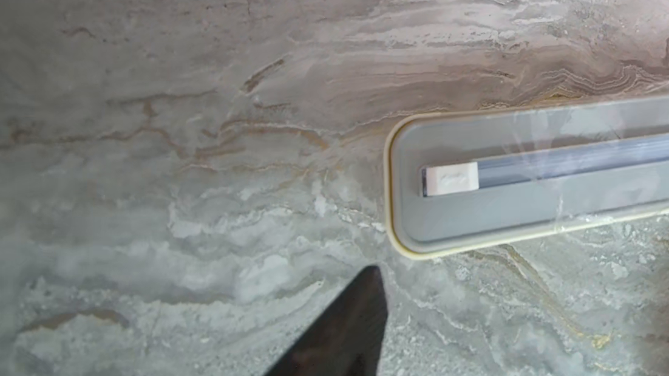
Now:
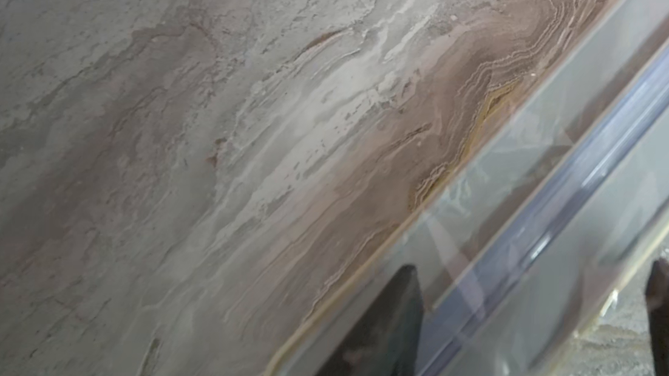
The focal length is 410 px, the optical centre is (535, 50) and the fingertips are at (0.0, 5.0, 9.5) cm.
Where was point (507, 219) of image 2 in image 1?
[573, 145]
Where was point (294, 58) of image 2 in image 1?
out of view
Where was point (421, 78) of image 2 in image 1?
[526, 48]
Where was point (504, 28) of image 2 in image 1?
[588, 61]
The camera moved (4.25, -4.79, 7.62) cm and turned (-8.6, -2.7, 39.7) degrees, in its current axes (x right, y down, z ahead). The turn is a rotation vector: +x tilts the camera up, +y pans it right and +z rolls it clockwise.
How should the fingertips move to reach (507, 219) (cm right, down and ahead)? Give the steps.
Same point in image 1: (573, 145)
Lens distortion: small
Corrected for the turn = (573, 145) rotated by (8.6, 2.7, -39.7) degrees = (622, 35)
Parallax in y = 35 - 219 = -184 px
Pixels from centre = 35 - 50 = -15 px
Depth = (focal length · move down - pixels from centre · move ahead) / parallax = (410 · (-4.79) - (-15) · 7.62) / (-184) = (-1963.9 - (-114.3)) / (-184) = -1849.6 / (-184) = 10.1 cm
Right of the camera ≈ -0.7 cm
Down from the camera ≈ 3.9 cm
Offset = (right, down, depth) - fingertips = (-0.7, 3.9, 10.1) - (0.0, 5.0, 9.5) = (-0.7, -1.1, 0.6) cm
Would closing now pinch that exact spot? maybe
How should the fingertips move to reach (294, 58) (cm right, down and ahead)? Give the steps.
Same point in image 1: out of view, so can't triangulate
Depth ≈ 17.9 cm
Right of the camera = (x - centre x) · depth / focal length = (294 - 535) · 17.9 / 410 = -10.5 cm
Down from the camera = (y - centre y) · depth / focal length = (58 - 50) · 17.9 / 410 = 0.3 cm
Offset = (right, down, depth) - fingertips = (-10.5, 0.3, 17.9) - (0.0, 5.0, 9.5) = (-10.5, -4.7, 8.4) cm
Would closing now pinch that exact spot? no
